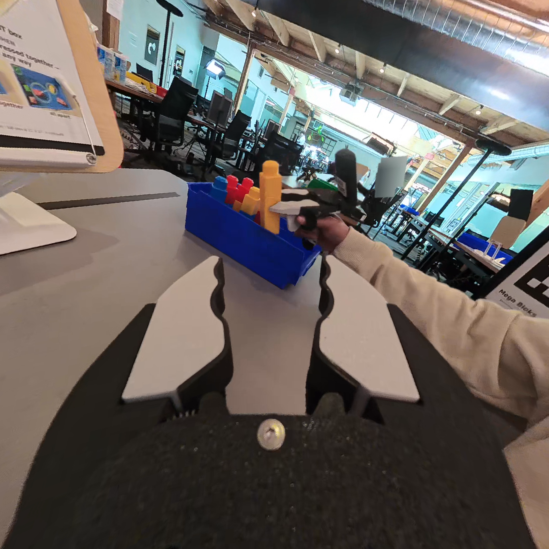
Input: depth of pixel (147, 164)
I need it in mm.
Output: The camera is 2944 millimeters from pixel (147, 164).
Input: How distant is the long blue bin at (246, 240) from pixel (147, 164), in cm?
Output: It's about 322.5 centimeters.
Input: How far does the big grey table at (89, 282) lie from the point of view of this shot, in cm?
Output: Maybe 30.5 centimeters.
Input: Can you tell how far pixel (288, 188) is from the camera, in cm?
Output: Roughly 165.8 centimeters.
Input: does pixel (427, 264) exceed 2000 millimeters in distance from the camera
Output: Yes
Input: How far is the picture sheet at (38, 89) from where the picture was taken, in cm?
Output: The depth is 25.9 centimeters.
